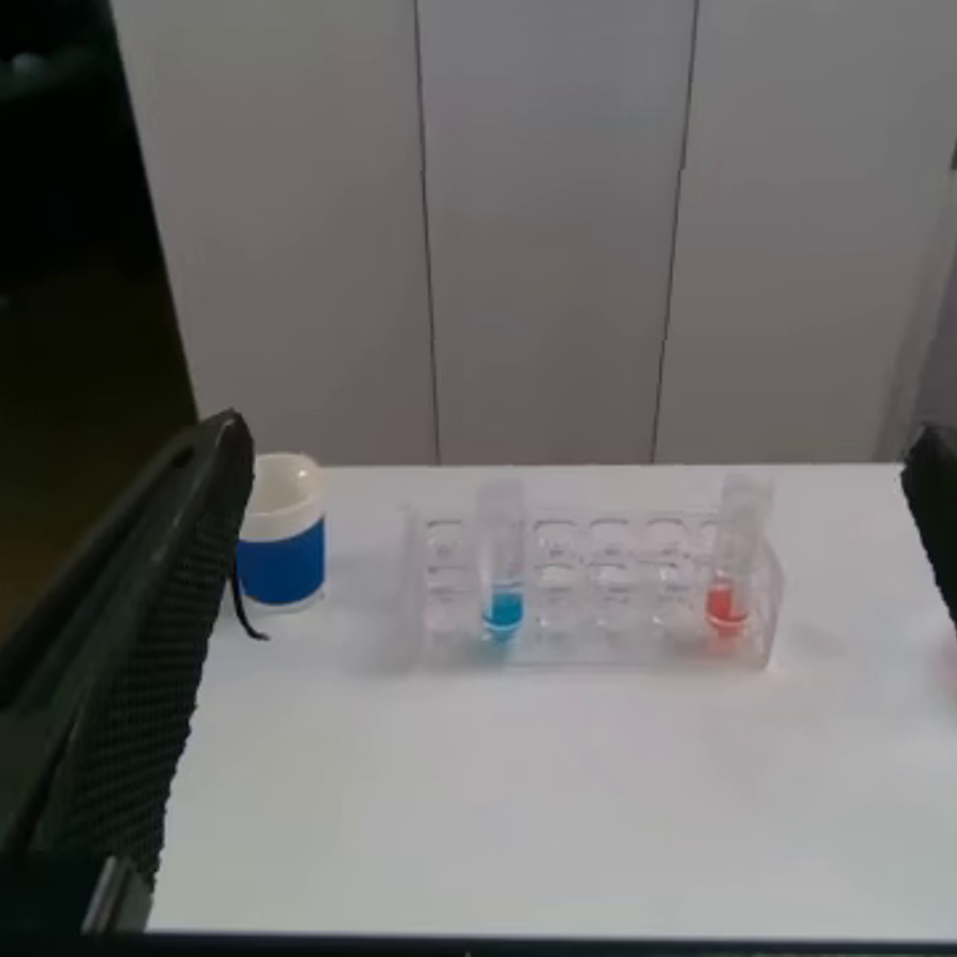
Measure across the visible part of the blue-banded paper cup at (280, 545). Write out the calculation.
True size ~ 10.4 cm
Endpoints: (280, 455), (280, 607)
Apparent size = 607 - 455 = 152 px
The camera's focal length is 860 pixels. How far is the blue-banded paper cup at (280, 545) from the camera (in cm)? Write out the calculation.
Distance from the camera = focal length * true size / apparent size = 860 * 10.4 / 152 = 58.8 cm
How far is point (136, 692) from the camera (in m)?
0.081
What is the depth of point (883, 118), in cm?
109.5
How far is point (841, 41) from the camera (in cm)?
109.2
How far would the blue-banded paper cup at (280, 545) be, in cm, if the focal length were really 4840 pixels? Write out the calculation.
Distance from the camera = focal length * true size / apparent size = 4840 * 10.4 / 152 = 331.2 cm
